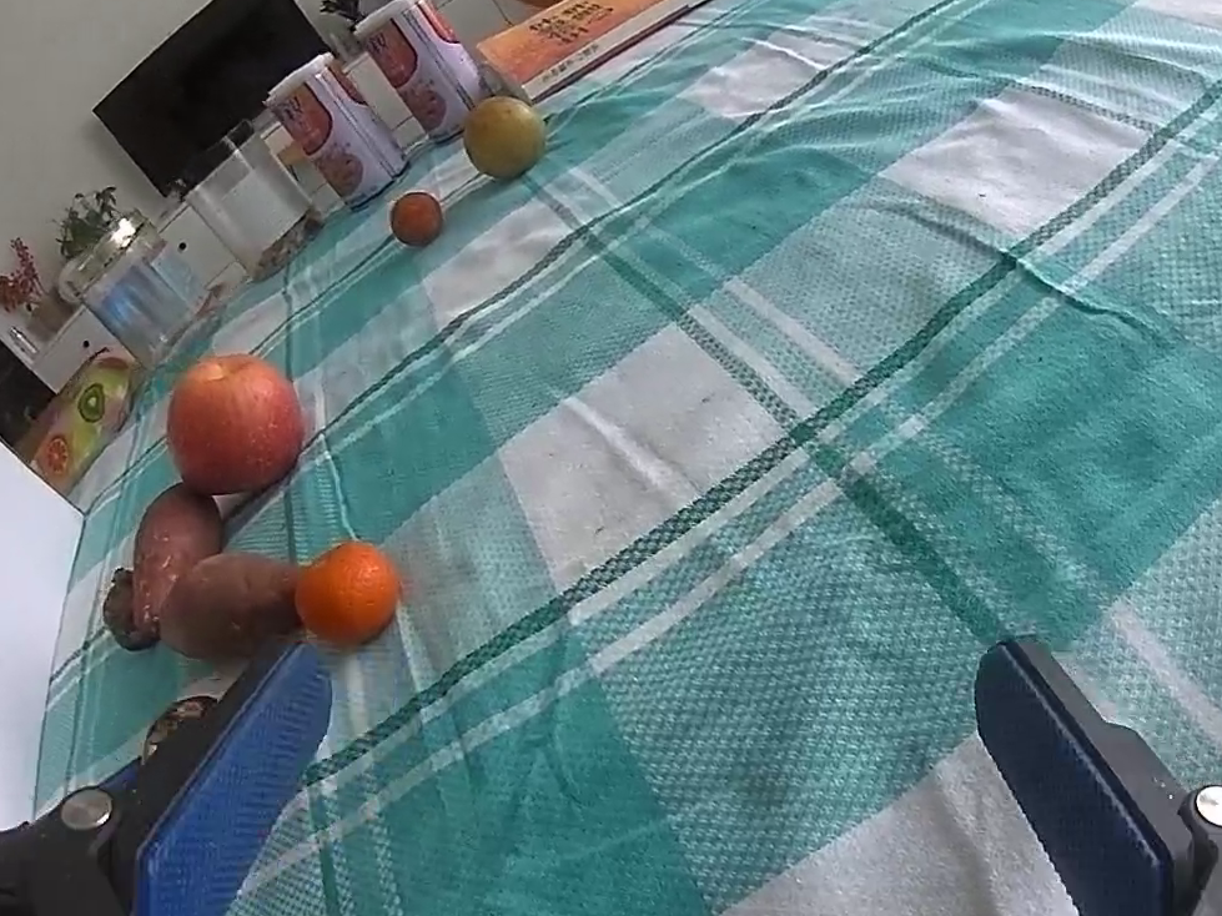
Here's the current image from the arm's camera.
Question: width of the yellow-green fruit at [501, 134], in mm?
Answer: around 47 mm

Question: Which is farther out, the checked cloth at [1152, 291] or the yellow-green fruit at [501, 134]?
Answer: the yellow-green fruit

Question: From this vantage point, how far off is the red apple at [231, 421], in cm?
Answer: around 29.7 cm

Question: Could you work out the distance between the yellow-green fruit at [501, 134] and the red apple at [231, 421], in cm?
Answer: around 22.0 cm

